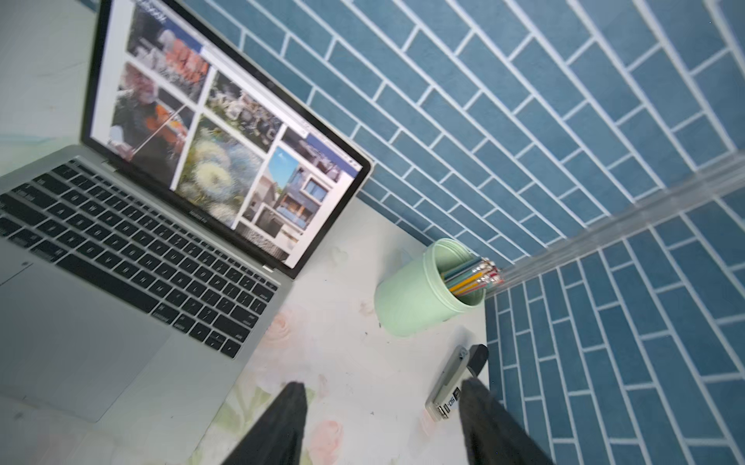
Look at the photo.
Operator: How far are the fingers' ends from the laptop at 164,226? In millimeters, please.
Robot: 372 mm
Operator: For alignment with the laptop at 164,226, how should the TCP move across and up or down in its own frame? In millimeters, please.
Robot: left by 277 mm, then down by 47 mm
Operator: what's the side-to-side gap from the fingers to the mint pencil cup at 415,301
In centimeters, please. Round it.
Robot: right by 6 cm
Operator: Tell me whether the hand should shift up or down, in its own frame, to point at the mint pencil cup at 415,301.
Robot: down
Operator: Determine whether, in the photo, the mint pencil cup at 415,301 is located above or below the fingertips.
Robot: above
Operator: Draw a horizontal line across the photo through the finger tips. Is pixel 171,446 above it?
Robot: no
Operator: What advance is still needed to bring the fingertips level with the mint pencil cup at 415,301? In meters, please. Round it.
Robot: 0.26 m
